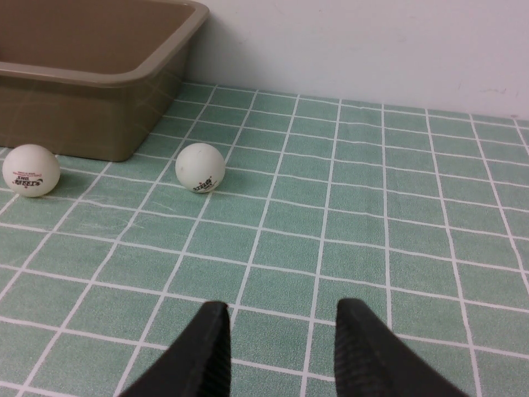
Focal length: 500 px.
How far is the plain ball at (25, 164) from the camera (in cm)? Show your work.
Real size ~ 4.1 cm
Endpoints: (11, 150), (50, 190)
Size in the image = sqrt((50 - 11)**2 + (190 - 150)**2) = 56 px
Distance from the camera = focal length * real size / size in the image = 500 * 4.1 / 56 = 36.6 cm
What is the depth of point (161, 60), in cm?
39.7
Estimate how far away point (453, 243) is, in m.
0.383
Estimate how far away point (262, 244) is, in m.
0.366
